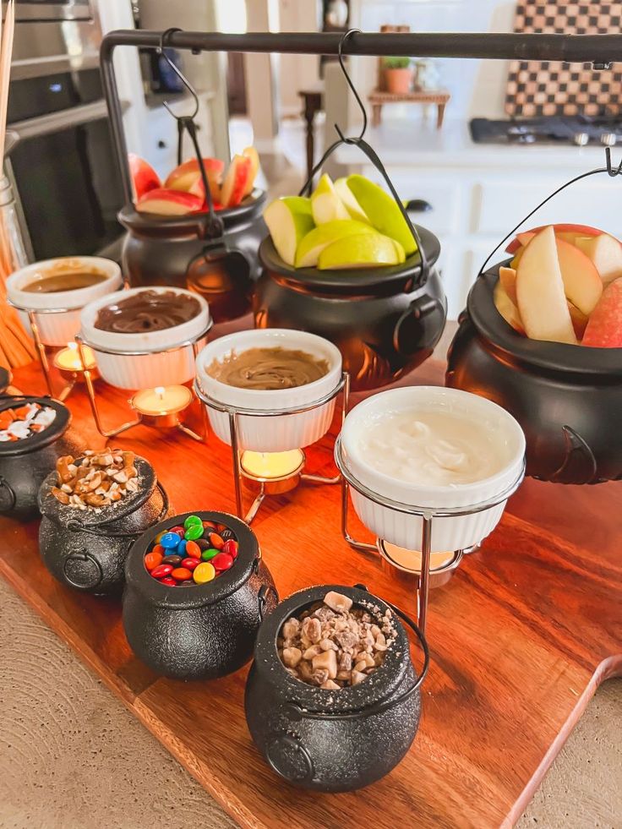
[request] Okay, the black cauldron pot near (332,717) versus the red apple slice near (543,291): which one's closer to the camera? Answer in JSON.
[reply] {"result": "black cauldron pot"}
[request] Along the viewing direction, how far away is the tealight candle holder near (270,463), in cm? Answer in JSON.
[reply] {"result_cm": 61.8}
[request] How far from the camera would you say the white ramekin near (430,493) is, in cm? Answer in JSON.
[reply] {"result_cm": 45.6}
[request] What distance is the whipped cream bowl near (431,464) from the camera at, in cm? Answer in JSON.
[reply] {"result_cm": 48.8}
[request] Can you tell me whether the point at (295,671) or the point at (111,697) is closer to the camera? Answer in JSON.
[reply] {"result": "point at (295,671)"}
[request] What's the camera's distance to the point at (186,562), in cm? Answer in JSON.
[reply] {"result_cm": 46.5}
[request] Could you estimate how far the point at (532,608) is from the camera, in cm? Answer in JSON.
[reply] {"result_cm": 51.8}
